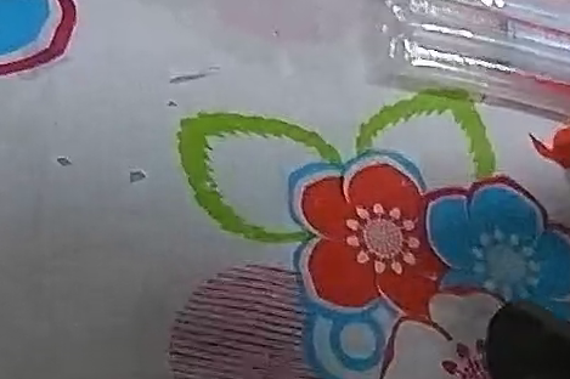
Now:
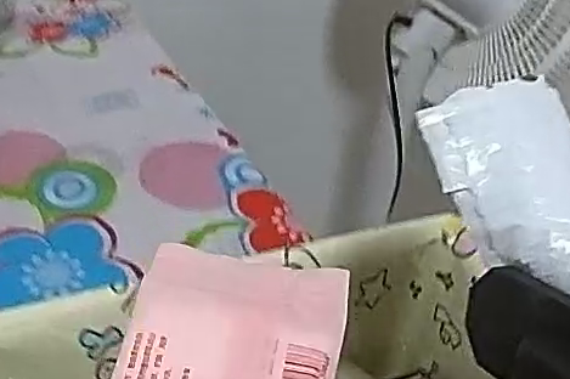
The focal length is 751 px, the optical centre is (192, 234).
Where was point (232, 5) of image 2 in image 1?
out of view
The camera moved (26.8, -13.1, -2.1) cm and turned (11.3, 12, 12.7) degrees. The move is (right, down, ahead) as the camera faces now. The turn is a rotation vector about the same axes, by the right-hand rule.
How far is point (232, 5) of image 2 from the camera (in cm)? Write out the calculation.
Match in image 1: out of view, so can't triangulate
Estimated depth ≈ 75.1 cm
